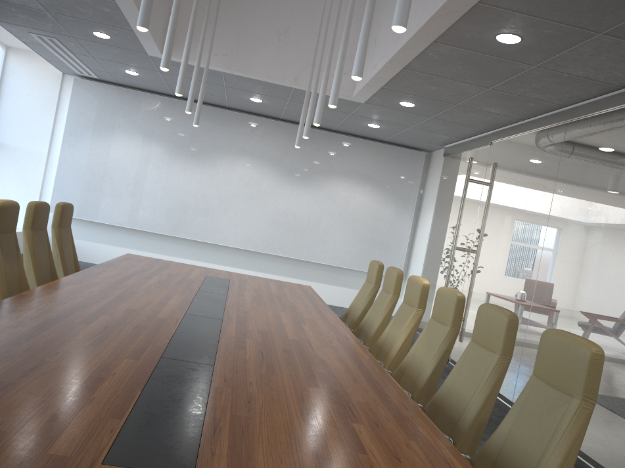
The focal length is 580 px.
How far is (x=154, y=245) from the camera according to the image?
10881 mm

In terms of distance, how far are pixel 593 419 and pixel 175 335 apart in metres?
3.83

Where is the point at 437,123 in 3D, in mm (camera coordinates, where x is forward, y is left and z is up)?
(8659, -1861, 1646)

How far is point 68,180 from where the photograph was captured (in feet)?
34.3

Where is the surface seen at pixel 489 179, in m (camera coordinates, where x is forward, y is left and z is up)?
(8.29, -2.52, 0.78)

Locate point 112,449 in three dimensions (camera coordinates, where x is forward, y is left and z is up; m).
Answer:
(1.77, 0.60, -0.65)

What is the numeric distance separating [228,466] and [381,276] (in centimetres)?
480

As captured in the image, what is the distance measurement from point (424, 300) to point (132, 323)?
2.47 m

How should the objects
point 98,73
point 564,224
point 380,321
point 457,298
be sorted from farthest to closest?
point 98,73 > point 564,224 > point 380,321 > point 457,298

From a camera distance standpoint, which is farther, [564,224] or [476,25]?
[564,224]

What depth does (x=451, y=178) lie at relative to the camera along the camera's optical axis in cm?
984

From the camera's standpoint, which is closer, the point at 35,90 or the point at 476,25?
the point at 476,25

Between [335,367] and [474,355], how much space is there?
89cm

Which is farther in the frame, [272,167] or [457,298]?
[272,167]

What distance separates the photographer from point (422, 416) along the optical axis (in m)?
2.72

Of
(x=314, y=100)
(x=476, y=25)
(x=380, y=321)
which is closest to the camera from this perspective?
(x=476, y=25)

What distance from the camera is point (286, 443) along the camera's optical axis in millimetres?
2079

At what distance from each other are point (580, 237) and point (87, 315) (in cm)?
467

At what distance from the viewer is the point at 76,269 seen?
645cm

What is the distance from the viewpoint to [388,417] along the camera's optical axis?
2609mm

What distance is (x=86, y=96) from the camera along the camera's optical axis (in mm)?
10432

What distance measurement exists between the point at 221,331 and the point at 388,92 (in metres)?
4.64

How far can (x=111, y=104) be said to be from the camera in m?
10.5
